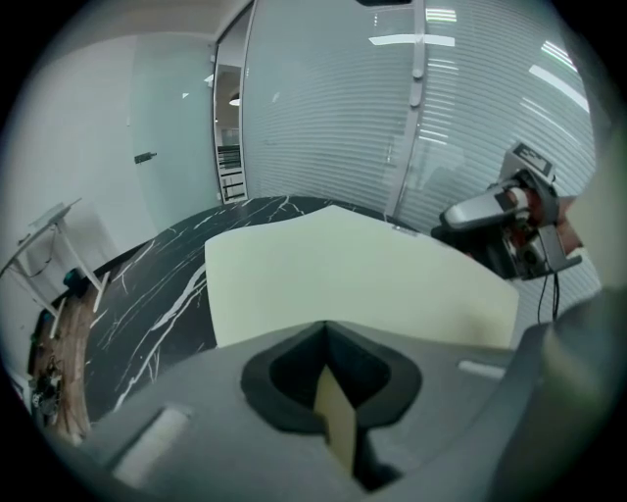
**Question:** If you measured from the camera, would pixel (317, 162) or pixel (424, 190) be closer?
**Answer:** Pretty sure it's pixel (424, 190).

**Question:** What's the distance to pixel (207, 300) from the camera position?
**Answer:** Roughly 0.179 m from the viewpoint.

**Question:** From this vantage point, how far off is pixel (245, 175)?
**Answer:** Close to 1.019 m.

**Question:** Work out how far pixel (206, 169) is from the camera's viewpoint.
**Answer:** It's 1.354 m away.

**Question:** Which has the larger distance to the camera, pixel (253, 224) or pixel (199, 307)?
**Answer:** Pixel (253, 224) is farther.

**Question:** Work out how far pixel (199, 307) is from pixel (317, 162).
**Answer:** Looks like 0.667 m.

